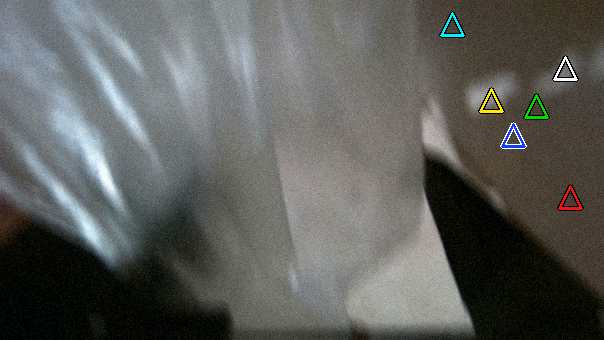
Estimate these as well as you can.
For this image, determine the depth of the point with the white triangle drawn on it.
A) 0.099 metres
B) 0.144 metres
B)
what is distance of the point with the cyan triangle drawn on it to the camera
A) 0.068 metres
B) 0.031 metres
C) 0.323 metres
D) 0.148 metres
D)
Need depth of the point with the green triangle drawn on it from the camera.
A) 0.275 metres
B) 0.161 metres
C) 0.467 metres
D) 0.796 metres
B)
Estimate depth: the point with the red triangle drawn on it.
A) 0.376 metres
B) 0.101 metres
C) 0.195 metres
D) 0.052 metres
C)
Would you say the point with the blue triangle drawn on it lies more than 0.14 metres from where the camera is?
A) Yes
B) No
A)
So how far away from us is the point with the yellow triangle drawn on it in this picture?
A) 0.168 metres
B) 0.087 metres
A)
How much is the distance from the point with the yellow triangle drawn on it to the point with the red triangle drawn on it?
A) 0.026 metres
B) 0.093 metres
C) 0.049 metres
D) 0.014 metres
B)
